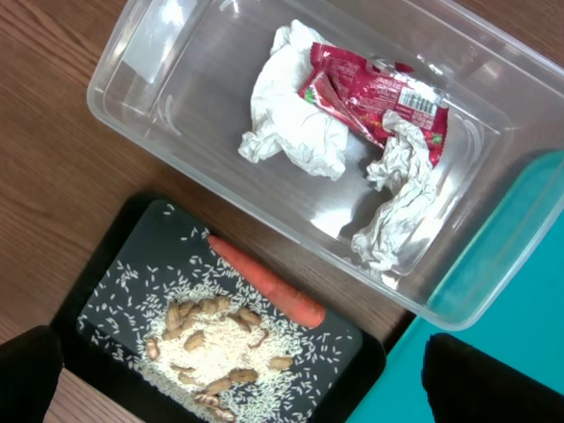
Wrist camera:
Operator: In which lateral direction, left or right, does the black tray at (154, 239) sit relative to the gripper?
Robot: left
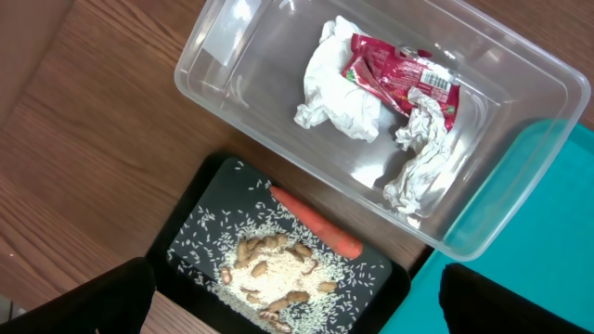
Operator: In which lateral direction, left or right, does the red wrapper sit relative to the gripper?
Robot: right
